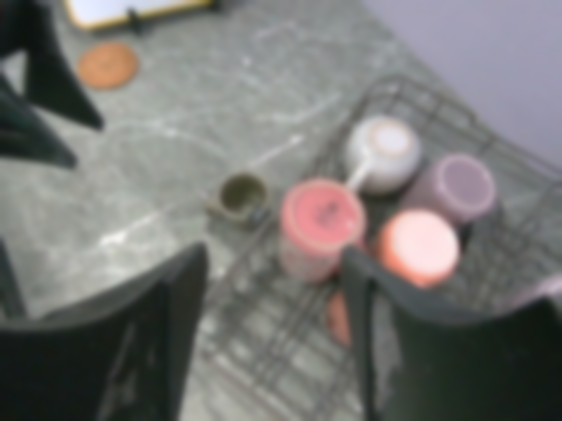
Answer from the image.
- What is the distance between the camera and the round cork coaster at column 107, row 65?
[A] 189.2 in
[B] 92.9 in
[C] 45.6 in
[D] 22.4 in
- [D]
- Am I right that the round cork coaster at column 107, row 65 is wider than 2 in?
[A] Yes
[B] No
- [A]
